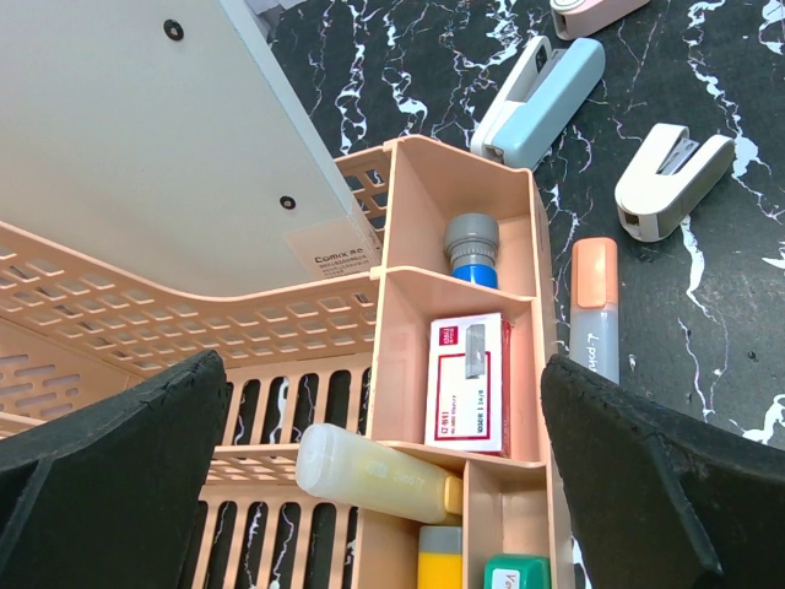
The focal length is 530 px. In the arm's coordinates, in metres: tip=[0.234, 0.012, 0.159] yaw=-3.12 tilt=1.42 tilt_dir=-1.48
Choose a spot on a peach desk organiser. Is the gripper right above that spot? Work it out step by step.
Peach desk organiser: at (401, 221)
Where the gripper would land: (489, 451)
Gap right in the picture ≈ -0.024 m
Gap up in the picture ≈ 0.109 m
Picture right, in the arm's axes = (cos(yaw), sin(yaw)) = (cos(-3.12), sin(-3.12)) = (-1.000, -0.022)
Picture up, in the arm's axes = (-sin(yaw), cos(yaw)) = (0.022, -1.000)
Move = gap right × picture right + gap up × picture up = -0.024 × (-1.000, -0.022) + 0.109 × (0.022, -1.000) = (0.026, -0.108) m
Target = tip + move = (0.234, 0.012) + (0.026, -0.108) = (0.260, -0.096) m
Length of the move = √(0.026² + (-0.108)²) = 0.111 m
Lined up (within 0.02 m)? 0.111 ≥ 0.02, so no
